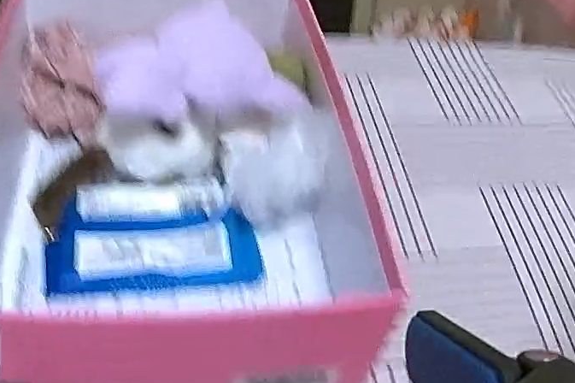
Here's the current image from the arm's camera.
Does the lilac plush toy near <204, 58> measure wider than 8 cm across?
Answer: Yes.
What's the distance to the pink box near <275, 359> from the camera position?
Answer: Roughly 26.5 cm.
